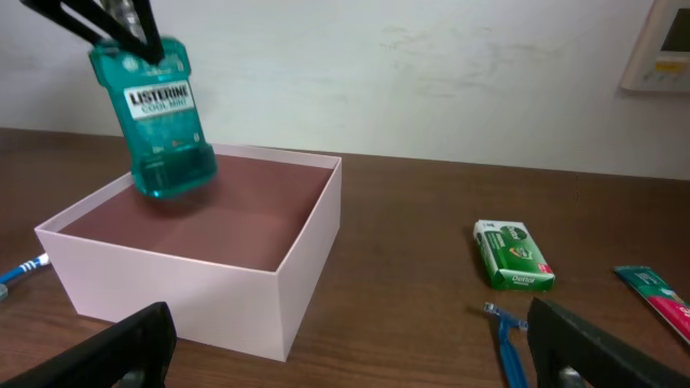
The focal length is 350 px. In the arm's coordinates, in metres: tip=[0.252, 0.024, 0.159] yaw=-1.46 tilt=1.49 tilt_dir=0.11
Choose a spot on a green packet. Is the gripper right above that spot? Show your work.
Green packet: at (519, 269)
Going straight down, the gripper lands: below the image
Gap right in the image ≈ 0.174 m
Gap up in the image ≈ 0.190 m
Image right, in the arm's axes = (cos(yaw), sin(yaw)) = (cos(-1.46), sin(-1.46)) = (0.111, -0.994)
Image up, in the arm's axes = (-sin(yaw), cos(yaw)) = (0.994, 0.111)
Move = gap right * image right + gap up * image up = 0.174 * (0.111, -0.994) + 0.190 * (0.994, 0.111) = (0.208, -0.152) m
New position = tip + move = (0.252, 0.024) + (0.208, -0.152) = (0.460, -0.128) m
Distance to move = sqrt(0.208^2 + (-0.152)^2) = 0.258 m
Lined up (within 0.02 m)? 0.258 >= 0.02, so no
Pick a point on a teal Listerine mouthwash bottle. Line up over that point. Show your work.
Teal Listerine mouthwash bottle: at (140, 60)
Going straight down, the gripper lands: below the image
Gap right in the image ≈ -0.167 m
Gap up in the image ≈ 0.233 m
Image right, in the arm's axes = (cos(yaw), sin(yaw)) = (cos(-1.46), sin(-1.46)) = (0.111, -0.994)
Image up, in the arm's axes = (-sin(yaw), cos(yaw)) = (0.994, 0.111)
Move = gap right * image right + gap up * image up = -0.167 * (0.111, -0.994) + 0.233 * (0.994, 0.111) = (0.213, 0.192) m
New position = tip + move = (0.252, 0.024) + (0.213, 0.192) = (0.465, 0.216) m
Distance to move = sqrt(0.213^2 + 0.192^2) = 0.287 m
Already lined up (within 0.02 m)? 0.287 >= 0.02, so no
